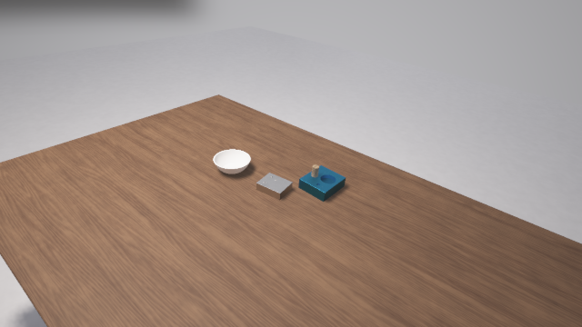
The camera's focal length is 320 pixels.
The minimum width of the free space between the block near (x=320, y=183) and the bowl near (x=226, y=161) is 6.4 inches.
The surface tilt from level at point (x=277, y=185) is 1 deg.
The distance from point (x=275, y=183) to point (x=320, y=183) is 5.0 inches.
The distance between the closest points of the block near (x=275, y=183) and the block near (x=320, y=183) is 0.8 inches.
